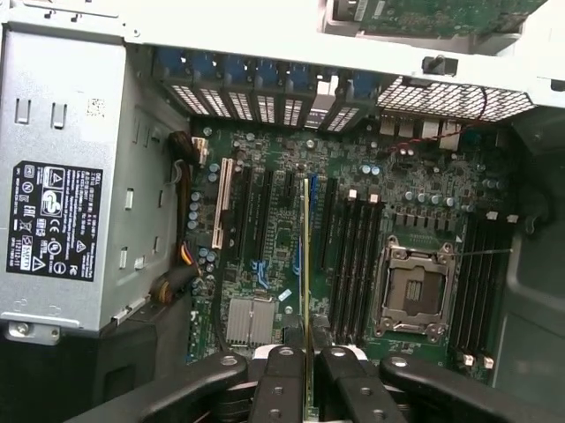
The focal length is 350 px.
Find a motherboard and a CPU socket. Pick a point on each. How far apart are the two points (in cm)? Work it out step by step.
Motherboard: pixel (410, 219), depth ~ 33.8 cm
CPU socket: pixel (412, 293), depth ~ 34.6 cm
Difference across the image ~ 7.3 cm
Depth difference = 34.6 - 33.8 = 0.8 cm
Straight-line distance = sqrt(difference across the image**2 + depth difference**2) = sqrt(7.3**2 + 0.8**2) = 7.3 cm
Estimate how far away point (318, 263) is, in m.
0.34
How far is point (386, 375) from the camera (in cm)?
9.7
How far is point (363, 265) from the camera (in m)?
0.34
